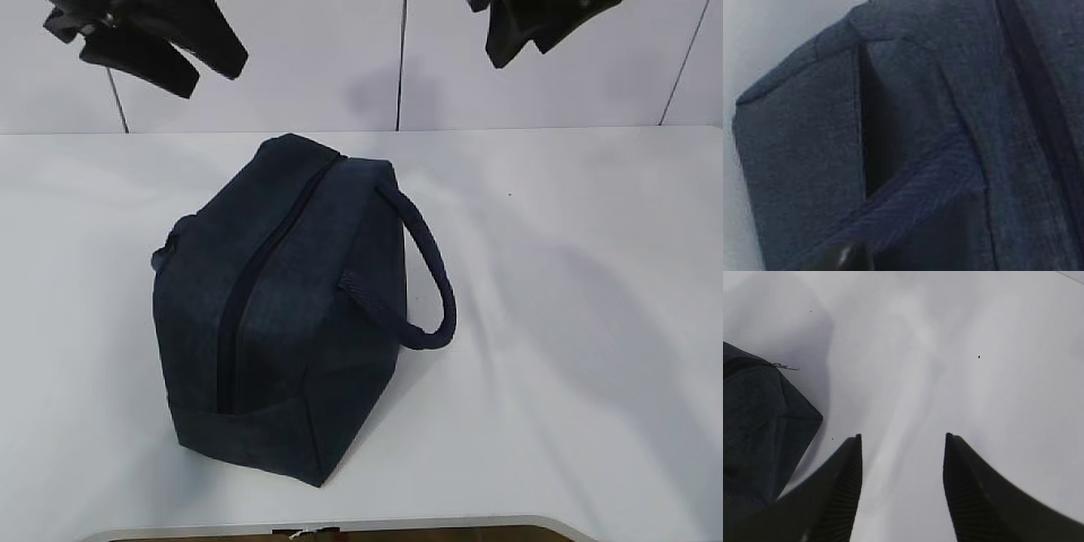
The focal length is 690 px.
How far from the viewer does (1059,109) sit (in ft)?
0.67

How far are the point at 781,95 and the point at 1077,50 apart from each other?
13.1cm

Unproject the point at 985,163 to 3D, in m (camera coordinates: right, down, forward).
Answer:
(0.023, 0.008, 0.195)

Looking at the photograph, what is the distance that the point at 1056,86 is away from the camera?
204 mm

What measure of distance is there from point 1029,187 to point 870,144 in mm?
63

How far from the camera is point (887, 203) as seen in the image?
0.20 metres

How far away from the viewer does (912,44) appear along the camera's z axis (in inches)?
8.27

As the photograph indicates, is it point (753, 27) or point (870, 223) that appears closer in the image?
point (870, 223)

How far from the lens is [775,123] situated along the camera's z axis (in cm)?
29.3

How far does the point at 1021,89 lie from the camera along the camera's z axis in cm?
20.1

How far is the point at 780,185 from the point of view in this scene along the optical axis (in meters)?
0.29

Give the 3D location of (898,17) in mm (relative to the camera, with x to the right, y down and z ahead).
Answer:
(-2, -37, 220)

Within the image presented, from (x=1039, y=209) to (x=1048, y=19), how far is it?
0.195 feet

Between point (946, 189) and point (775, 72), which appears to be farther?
point (775, 72)

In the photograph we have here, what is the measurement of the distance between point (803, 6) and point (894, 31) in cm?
15.5

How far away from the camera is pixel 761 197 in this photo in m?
0.31

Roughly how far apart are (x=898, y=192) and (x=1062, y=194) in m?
0.05

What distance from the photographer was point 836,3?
0.37 metres

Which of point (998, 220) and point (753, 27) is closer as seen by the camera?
point (998, 220)

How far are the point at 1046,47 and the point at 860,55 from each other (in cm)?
6.6

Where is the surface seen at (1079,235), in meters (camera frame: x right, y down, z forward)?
(0.051, 0.029, 0.200)
